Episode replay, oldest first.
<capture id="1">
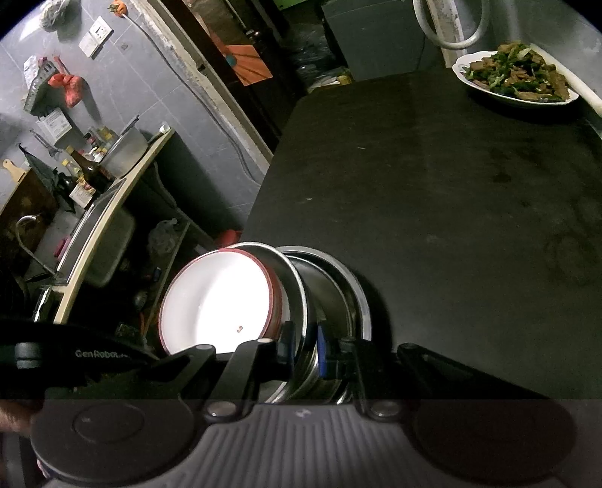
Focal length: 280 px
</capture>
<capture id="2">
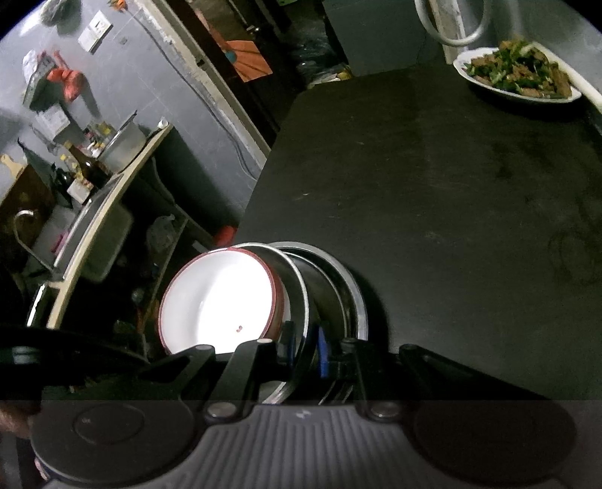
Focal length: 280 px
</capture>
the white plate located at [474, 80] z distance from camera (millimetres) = 263
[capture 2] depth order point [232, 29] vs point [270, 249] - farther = point [232, 29]
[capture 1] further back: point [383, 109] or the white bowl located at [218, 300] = point [383, 109]
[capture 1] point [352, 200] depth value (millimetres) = 297
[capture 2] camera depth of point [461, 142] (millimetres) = 266
